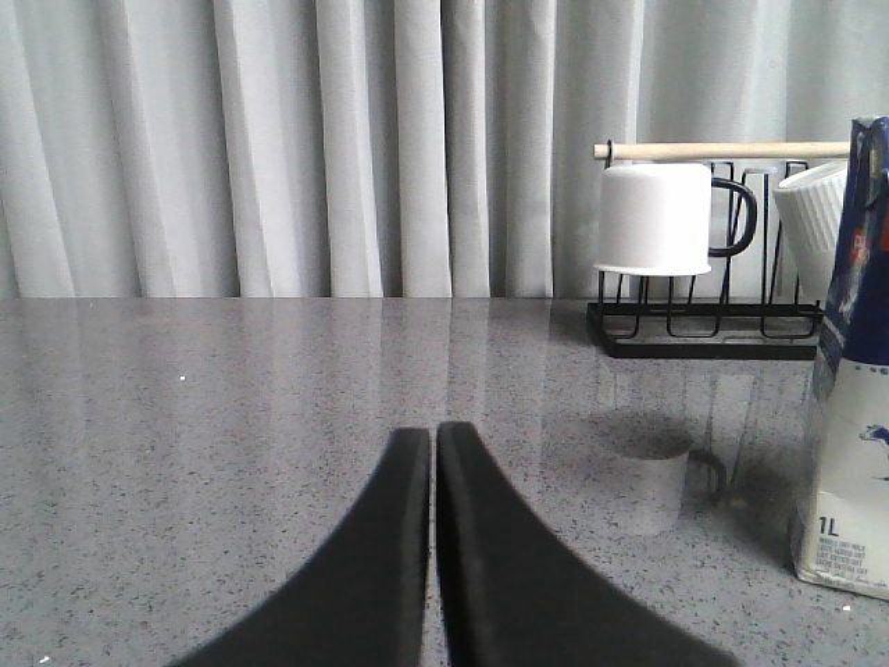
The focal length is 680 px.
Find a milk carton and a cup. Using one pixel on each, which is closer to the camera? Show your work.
Milk carton: pixel (841, 541), depth: about 29.3 cm
Cup: pixel (656, 204), depth: about 53.0 cm
Compare the depths: 29.3 < 53.0
Closer: milk carton
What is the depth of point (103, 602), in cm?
29.4
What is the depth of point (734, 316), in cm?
67.8
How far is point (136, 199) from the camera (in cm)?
74.0
